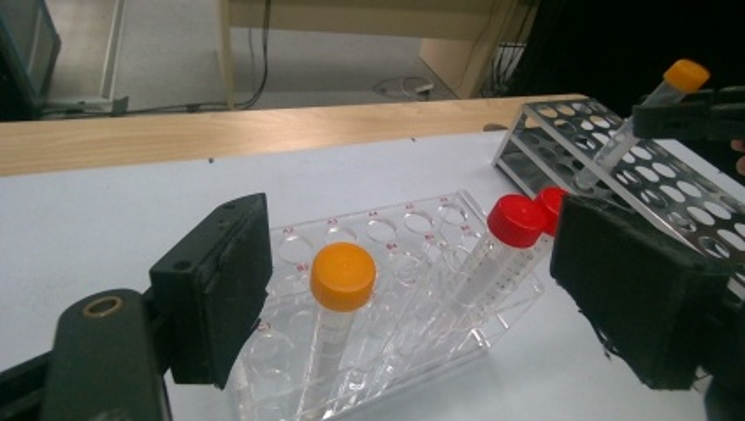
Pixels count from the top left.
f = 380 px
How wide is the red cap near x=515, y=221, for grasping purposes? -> 2.0 centimeters
